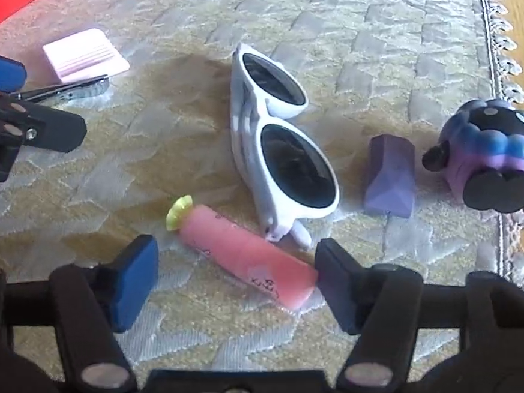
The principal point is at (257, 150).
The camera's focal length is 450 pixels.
Prompt: Give the 3D coordinates of the small pink bottle relative to the camera origin, in centimeters, with the axis convention x right, y down, z forward.
Response: (0.4, 3.9, 14.9)

